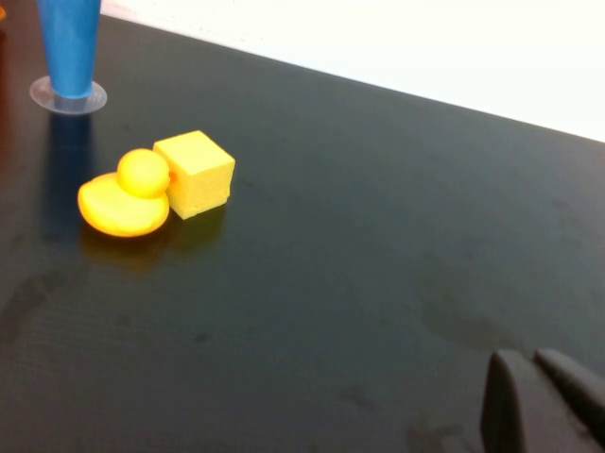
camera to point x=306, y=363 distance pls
12 in
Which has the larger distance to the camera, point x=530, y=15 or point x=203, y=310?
point x=530, y=15
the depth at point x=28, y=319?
11 in
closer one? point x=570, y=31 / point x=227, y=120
point x=227, y=120
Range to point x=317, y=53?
22 in
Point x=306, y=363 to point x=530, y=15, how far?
16 in
